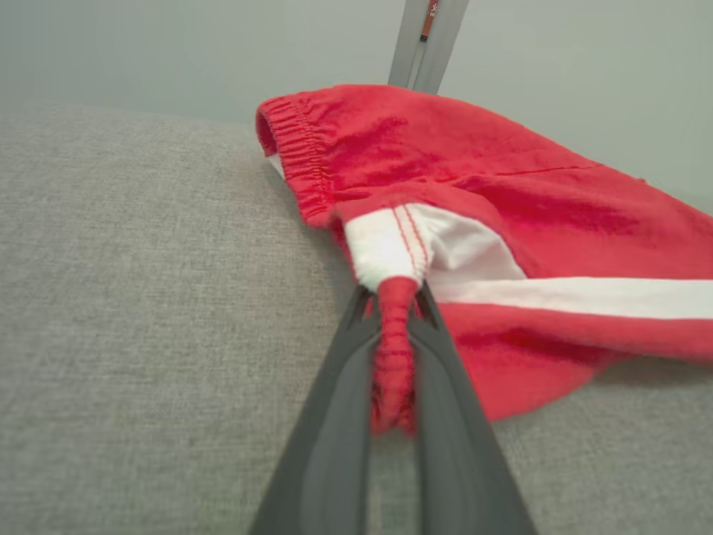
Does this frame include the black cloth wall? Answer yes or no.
No
From the camera's point of view, is the spot at [541, 41] or the spot at [537, 441] farther away?
The spot at [541, 41]
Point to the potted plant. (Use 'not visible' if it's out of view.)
not visible
